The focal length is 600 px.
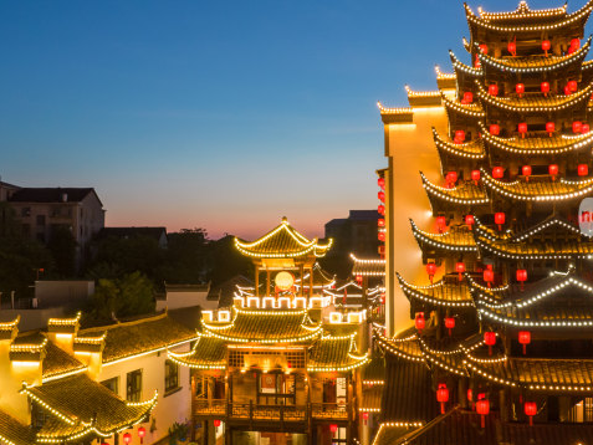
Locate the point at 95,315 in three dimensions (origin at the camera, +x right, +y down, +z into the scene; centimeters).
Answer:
(-1686, 782, 5301)

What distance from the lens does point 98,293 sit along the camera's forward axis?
53.4 m

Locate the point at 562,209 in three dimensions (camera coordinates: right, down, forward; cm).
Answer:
(906, -44, 1969)

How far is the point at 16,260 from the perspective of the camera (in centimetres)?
6443

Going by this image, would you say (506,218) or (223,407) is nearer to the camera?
(506,218)

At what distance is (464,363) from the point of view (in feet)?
59.0

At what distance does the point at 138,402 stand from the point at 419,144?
765 inches

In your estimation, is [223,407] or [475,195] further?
[223,407]

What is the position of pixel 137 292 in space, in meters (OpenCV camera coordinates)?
(-13.78, 6.14, 54.53)

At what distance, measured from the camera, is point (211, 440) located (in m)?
32.3

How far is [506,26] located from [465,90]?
301 cm

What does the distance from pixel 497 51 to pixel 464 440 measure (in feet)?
49.5

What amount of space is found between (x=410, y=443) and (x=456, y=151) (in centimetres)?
1107

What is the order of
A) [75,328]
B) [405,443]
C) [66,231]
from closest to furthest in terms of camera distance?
[405,443] < [75,328] < [66,231]

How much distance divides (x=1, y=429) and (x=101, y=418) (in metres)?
3.45

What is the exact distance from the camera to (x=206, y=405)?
101 ft

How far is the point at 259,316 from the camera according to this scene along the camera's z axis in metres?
31.5

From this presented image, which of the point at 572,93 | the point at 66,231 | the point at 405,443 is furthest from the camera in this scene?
the point at 66,231

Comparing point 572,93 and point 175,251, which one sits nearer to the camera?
point 572,93

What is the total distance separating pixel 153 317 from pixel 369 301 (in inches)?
601

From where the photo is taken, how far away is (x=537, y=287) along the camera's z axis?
55.9 ft

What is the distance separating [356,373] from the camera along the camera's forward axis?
101 feet

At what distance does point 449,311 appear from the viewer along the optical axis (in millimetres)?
21501
